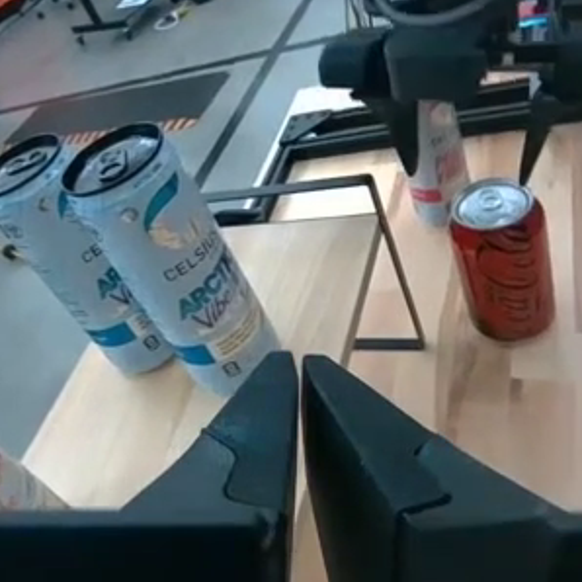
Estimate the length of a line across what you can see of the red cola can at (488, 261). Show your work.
Real size ≈ 6.1 cm
Opposite edges: (457, 268), (547, 250)
Size in the image = √((547 - 457)² + (268 - 250)²) = 92 px
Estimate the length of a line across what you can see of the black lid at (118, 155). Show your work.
Real size ≈ 5.1 cm
Opposite edges: (67, 189), (158, 129)
Size in the image = √((158 - 67)² + (189 - 129)²) = 109 px
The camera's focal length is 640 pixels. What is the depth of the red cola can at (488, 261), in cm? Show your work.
Depth = focal length × real size / size in the image = 640 × 6.1 / 92 = 42.4 cm
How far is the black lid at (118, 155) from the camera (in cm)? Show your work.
Depth = focal length × real size / size in the image = 640 × 5.1 / 109 = 29.9 cm
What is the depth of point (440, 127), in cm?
55.2
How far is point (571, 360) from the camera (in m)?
0.465
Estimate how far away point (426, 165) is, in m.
0.573
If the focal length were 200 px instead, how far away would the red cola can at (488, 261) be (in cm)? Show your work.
Depth = focal length × real size / size in the image = 200 × 6.1 / 92 = 13.3 cm
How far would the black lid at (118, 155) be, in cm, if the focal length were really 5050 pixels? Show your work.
Depth = focal length × real size / size in the image = 5050 × 5.1 / 109 = 236.3 cm
